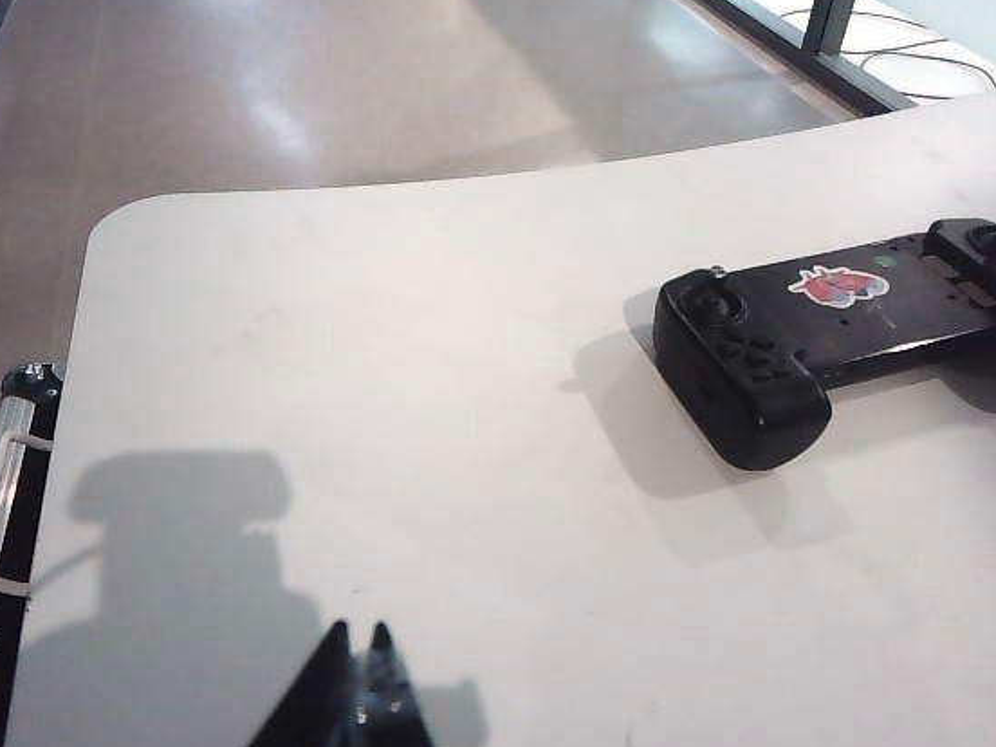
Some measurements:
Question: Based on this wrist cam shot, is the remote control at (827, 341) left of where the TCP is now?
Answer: No

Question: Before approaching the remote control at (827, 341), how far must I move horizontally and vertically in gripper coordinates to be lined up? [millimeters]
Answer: Right by 197 mm, then down by 122 mm

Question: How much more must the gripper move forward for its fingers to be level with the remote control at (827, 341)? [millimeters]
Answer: Approximately 283 mm

